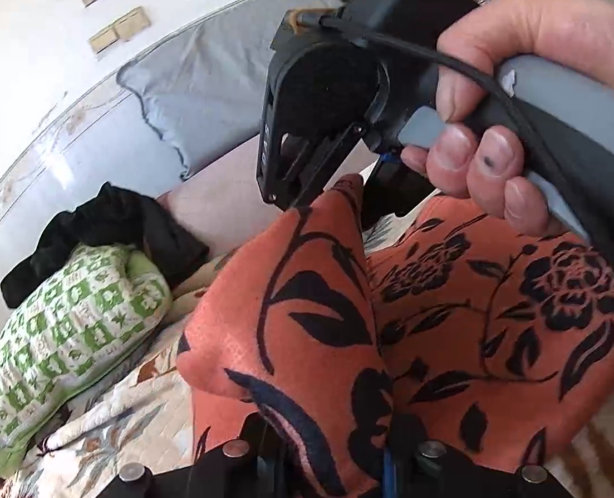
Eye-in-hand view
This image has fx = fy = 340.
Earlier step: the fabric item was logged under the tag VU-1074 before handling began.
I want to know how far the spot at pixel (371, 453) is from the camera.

~3.0 inches

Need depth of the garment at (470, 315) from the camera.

~6.8 inches

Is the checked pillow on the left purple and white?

No, the checked pillow on the left is green and white.

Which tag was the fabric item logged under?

VU-1074

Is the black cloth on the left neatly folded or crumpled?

The black cloth is crumpled in a loose heap.

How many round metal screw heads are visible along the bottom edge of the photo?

Four

